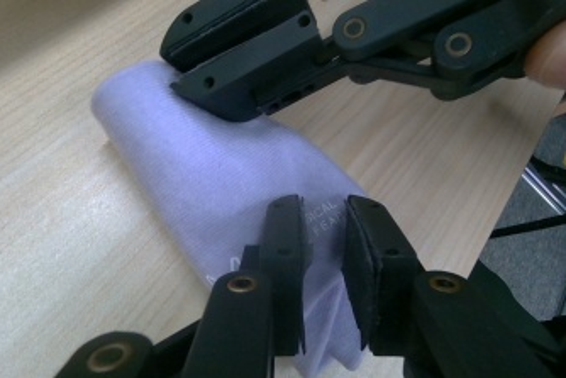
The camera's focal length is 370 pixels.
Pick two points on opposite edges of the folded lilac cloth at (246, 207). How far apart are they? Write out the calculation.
Actual size ~ 4.4 cm
Edge pixels: (194, 263), (308, 143)
Size in the image = sqrt((308 - 194)**2 + (263 - 143)**2) = 166 px
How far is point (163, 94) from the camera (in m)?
0.092
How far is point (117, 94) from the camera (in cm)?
8.7
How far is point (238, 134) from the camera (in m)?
0.091
